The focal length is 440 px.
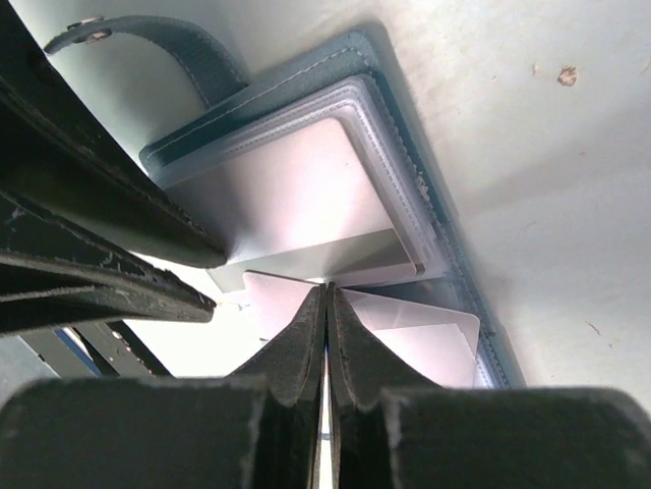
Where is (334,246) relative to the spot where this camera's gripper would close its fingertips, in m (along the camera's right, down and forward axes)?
(0.003, -0.016, -0.012)

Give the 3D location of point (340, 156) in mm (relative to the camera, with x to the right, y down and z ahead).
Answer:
(4, -24, 118)

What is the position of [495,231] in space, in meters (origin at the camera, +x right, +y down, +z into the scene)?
(0.049, -0.004, 0.125)

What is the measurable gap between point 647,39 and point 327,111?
7.1 cm

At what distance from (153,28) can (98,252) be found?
0.073m

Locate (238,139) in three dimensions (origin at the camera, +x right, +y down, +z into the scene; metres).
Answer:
(-0.026, -0.032, 0.133)

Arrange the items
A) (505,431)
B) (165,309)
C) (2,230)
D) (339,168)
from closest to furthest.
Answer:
(505,431) → (2,230) → (339,168) → (165,309)

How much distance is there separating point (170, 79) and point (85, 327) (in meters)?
0.200

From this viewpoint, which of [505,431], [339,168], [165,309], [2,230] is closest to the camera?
[505,431]

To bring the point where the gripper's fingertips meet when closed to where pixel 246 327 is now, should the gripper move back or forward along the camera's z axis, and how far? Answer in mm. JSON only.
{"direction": "forward", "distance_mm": 56}

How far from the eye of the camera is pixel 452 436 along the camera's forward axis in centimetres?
3.0

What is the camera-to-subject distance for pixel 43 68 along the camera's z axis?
111mm

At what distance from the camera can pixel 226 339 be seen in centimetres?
21.9

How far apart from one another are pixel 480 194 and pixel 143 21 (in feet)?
0.379

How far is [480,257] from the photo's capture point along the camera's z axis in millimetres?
132

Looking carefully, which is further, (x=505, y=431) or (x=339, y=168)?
(x=339, y=168)

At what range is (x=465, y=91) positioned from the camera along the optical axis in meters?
0.108

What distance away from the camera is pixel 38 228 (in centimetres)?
10.3

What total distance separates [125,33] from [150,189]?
0.176ft

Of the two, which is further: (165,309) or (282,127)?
(165,309)

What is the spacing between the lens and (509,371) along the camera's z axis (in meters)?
0.151

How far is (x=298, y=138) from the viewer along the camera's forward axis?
0.121 m

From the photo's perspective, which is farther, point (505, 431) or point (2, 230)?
point (2, 230)

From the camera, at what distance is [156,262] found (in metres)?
0.192

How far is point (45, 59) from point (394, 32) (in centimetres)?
8.9

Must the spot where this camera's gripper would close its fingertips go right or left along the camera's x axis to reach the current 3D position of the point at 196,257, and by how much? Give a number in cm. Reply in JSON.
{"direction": "left", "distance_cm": 4.5}

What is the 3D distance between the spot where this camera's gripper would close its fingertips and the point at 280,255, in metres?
0.020
